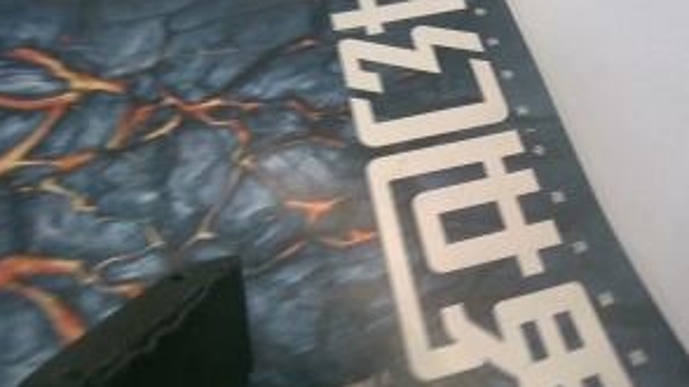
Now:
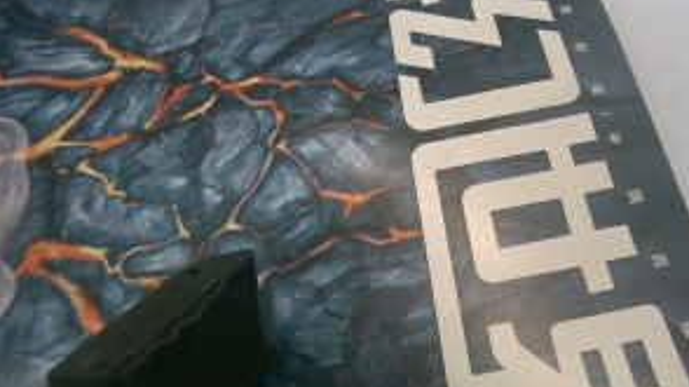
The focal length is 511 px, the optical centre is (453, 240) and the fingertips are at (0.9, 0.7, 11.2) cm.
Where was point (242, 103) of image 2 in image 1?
[204, 123]
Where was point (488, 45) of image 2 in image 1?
[428, 72]
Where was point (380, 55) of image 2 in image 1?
[332, 79]
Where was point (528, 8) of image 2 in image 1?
[461, 39]
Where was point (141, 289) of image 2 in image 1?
[120, 296]
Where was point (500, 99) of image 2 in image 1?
[441, 119]
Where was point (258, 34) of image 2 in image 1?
[216, 59]
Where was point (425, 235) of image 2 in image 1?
[382, 236]
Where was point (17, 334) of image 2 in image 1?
out of view
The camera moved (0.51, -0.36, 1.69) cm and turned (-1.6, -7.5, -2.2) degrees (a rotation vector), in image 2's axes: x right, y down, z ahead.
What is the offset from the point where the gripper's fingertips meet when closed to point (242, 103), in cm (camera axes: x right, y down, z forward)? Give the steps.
Match in image 1: (204, 123)
Lens distortion: small
With the camera's turn undone = (204, 123) rotated by (1.6, 7.5, 2.2) degrees = (285, 107)
Shift in x = 285 - 242 = 43 px
Pixels from centre = 285 - 453 = -168 px
Depth = (focal length * move right - pixels from centre * move ahead) / shift = (511 * 0.51 - (-168) * 1.69) / 43 = (260.61 - (-283.92)) / 43 = 544.53 / 43 = 12.7 cm
Right of the camera = (x - centre x) * depth / focal length = (242 - 453) * 12.7 / 511 = -5.2 cm
Down from the camera = (y - centre y) * depth / focal length = (103 - 240) * 12.7 / 511 = -3.4 cm
Offset = (right, down, depth) - fingertips = (-5.2, -3.4, 12.7) - (0.9, 0.7, 11.2) = (-6.1, -4.1, 1.5) cm
Between the fingers? no
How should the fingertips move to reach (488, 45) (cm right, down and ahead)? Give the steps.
Match in image 1: (428, 72)
Lens distortion: small
With the camera's turn undone = (428, 72) rotated by (1.6, 7.5, 2.2) degrees = (502, 56)
Shift in x = 502 - 488 = 14 px
Pixels from centre = 502 - 453 = 49 px
Depth = (focal length * move right - pixels from centre * move ahead) / shift = (511 * 0.51 - 49 * 1.69) / 14 = (260.61 - 82.81) / 14 = 177.8 / 14 = 12.7 cm
Right of the camera = (x - centre x) * depth / focal length = (488 - 453) * 12.7 / 511 = 0.9 cm
Down from the camera = (y - centre y) * depth / focal length = (45 - 240) * 12.7 / 511 = -4.8 cm
Offset = (right, down, depth) - fingertips = (0.9, -4.8, 12.7) - (0.9, 0.7, 11.2) = (0.0, -5.5, 1.5) cm
Between the fingers? no
